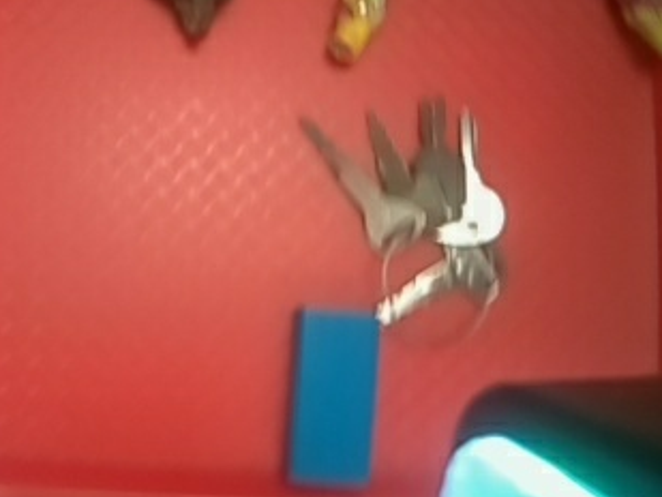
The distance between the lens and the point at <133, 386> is 25.8 cm.
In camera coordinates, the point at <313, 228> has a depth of 27.5 cm.
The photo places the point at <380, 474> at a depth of 27.2 cm.
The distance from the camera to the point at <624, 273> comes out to 29.9 cm.
